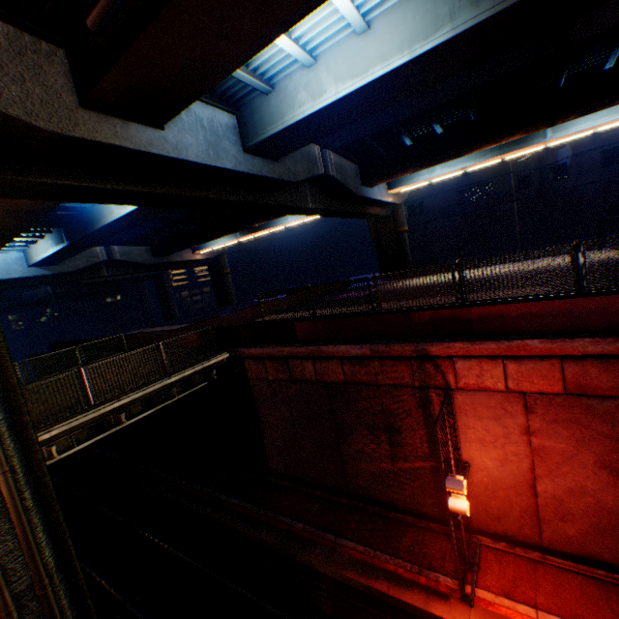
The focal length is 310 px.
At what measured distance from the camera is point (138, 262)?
112 ft

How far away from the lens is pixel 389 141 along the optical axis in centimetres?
1866

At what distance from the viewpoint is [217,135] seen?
35.3ft

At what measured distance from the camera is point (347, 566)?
9430mm

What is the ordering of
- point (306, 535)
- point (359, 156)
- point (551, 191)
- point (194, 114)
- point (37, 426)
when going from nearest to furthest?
1. point (37, 426)
2. point (194, 114)
3. point (306, 535)
4. point (359, 156)
5. point (551, 191)

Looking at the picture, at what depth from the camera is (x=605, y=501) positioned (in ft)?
24.9

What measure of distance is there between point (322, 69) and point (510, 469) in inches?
511

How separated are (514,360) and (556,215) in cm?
3484

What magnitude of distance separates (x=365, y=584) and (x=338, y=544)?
149 cm

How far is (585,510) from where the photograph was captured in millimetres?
7867

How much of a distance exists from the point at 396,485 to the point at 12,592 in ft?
32.7

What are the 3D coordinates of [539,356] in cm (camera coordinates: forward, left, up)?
(766, -569, -116)

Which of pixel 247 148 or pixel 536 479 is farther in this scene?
pixel 247 148

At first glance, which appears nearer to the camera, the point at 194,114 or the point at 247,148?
the point at 194,114

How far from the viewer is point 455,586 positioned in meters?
8.28

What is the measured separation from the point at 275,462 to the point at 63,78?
14.6 m

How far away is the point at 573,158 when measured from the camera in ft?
99.9

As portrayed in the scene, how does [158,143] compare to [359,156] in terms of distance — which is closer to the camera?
[158,143]

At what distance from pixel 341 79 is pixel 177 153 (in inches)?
214

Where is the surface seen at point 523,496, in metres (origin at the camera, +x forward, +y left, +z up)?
(8.60, -5.95, -5.20)

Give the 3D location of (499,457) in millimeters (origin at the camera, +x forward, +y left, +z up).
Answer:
(8734, -5363, -4190)

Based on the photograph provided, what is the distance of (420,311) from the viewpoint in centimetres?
920

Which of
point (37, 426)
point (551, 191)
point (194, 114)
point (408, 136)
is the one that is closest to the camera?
point (37, 426)
